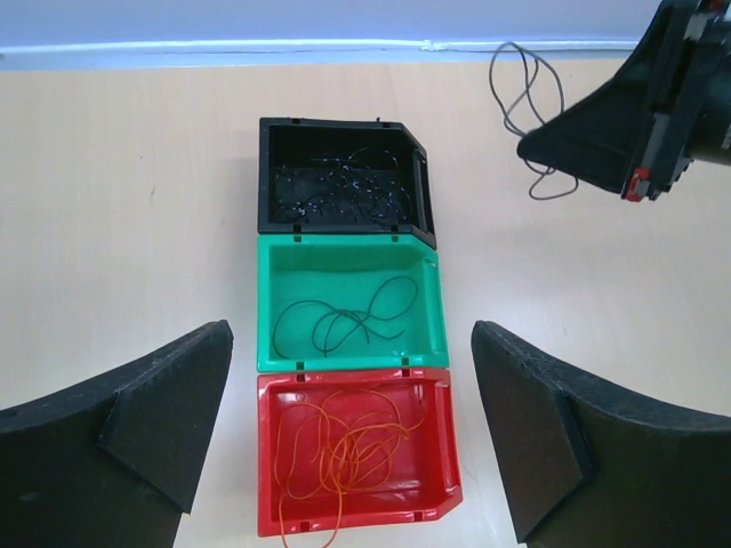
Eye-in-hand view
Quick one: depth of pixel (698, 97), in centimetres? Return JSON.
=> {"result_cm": 20.9}
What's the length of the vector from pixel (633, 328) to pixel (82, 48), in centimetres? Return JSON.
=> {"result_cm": 71.4}
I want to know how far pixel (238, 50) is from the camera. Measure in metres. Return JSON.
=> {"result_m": 0.547}
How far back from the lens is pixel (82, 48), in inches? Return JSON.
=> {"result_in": 20.0}
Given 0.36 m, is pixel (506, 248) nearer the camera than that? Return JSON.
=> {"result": false}
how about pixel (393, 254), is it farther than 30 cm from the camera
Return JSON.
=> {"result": true}
